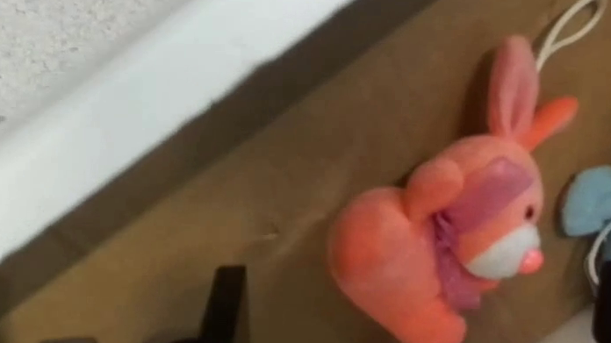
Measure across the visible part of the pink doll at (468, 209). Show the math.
True span ≈ 8.2 cm
Opposite edges: (368, 314), (575, 99)
Span in pixels = √((575 − 368)² + (314 − 99)²) = 298 px
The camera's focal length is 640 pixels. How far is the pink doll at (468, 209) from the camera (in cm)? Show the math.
Distance = focal length × true span / span in pixels = 640 × 8.2 / 298 = 17.6 cm
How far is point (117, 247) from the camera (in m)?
0.17
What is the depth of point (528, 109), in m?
0.17
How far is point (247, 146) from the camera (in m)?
0.16
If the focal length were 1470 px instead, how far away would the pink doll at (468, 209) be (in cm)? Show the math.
Distance = focal length × true span / span in pixels = 1470 × 8.2 / 298 = 40.4 cm
